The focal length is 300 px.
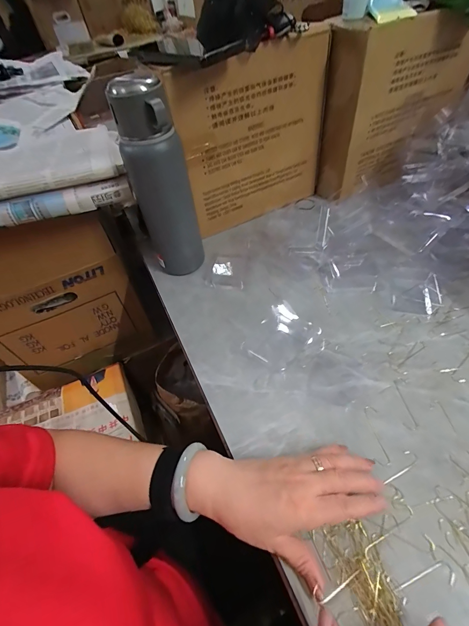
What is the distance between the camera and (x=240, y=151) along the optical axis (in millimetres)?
531

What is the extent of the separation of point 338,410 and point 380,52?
52.2 centimetres

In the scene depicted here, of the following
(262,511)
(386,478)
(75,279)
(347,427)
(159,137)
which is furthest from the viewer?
(75,279)

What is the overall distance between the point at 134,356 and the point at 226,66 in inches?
27.07

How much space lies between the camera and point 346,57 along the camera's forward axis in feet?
1.562

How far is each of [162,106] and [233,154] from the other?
0.192 meters

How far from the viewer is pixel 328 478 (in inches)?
11.05

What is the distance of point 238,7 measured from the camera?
0.406 meters

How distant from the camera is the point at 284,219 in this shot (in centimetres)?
62.1

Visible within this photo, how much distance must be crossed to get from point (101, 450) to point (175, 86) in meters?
0.475

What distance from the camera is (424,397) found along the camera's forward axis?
1.187ft

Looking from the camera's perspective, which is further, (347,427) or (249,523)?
(347,427)

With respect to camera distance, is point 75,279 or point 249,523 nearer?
point 249,523

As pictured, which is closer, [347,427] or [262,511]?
[262,511]

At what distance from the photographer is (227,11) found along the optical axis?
0.400 metres

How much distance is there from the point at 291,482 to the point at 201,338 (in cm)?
23.1

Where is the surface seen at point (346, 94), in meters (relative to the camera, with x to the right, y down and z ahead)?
(0.185, -0.360, 0.502)

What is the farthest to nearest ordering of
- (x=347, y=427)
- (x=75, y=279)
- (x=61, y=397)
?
(x=61, y=397) → (x=75, y=279) → (x=347, y=427)

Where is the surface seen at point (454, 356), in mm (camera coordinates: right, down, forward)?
(284, 56, 393)

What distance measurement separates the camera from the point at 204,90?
0.440 metres

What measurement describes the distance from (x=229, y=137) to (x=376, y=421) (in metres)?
0.476

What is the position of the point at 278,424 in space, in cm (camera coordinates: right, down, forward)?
(5.2, 13.1, 35.7)

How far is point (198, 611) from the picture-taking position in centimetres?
32.1
